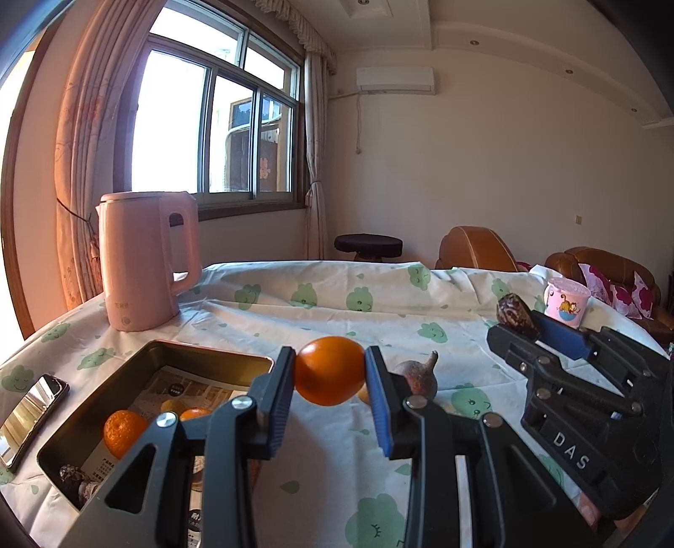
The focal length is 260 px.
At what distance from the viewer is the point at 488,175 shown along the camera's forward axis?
6.404 feet

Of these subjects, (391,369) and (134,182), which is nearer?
(391,369)

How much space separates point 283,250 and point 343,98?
1.751 metres

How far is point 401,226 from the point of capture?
7.917 ft

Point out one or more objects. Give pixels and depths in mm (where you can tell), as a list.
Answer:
- brownish fig-like fruit (417, 375): 206 mm
- pink kettle (145, 259): 316 mm
- metal tin (211, 358): 228 mm
- dark stool (367, 247): 2034 mm
- phone (30, 415)

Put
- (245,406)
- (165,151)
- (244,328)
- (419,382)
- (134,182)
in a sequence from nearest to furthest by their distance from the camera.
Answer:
(245,406), (419,382), (244,328), (134,182), (165,151)

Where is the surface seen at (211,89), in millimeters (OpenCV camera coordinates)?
(-709, -1194, 1081)

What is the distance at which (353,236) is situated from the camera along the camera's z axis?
90.46 inches

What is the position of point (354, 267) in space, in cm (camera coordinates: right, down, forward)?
(4.5, -3.8, 46.4)

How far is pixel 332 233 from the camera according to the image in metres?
2.639

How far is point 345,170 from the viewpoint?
2417 mm

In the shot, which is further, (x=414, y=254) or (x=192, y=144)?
(x=414, y=254)

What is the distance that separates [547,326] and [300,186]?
2.374m

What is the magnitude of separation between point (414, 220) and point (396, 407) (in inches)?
98.96

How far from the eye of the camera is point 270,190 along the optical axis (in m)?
2.026

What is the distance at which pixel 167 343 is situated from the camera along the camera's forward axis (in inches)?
8.97

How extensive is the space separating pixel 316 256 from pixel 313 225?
29.9 centimetres

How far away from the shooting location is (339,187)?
2.486 m
